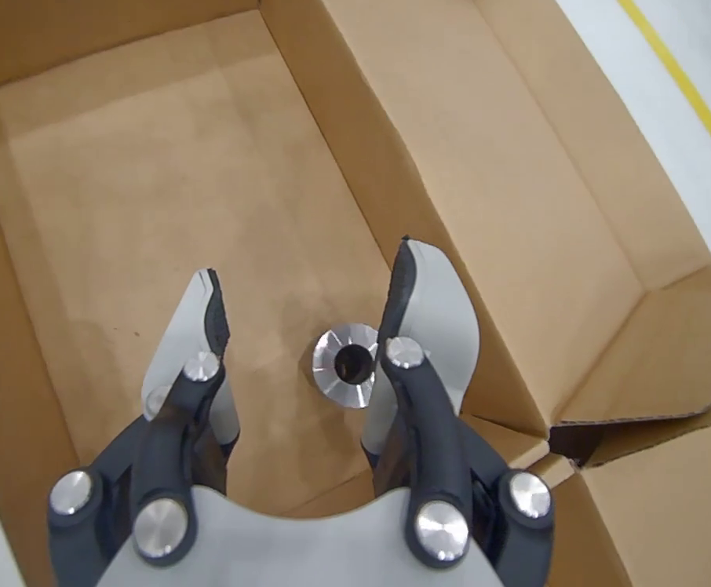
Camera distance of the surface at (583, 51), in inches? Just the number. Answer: 12.4
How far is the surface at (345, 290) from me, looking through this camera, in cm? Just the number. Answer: 23.0
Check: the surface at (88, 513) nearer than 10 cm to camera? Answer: yes
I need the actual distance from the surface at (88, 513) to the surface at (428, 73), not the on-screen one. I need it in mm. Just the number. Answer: 246
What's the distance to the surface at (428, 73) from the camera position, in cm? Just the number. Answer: 21.6
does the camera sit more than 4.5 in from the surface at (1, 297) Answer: yes
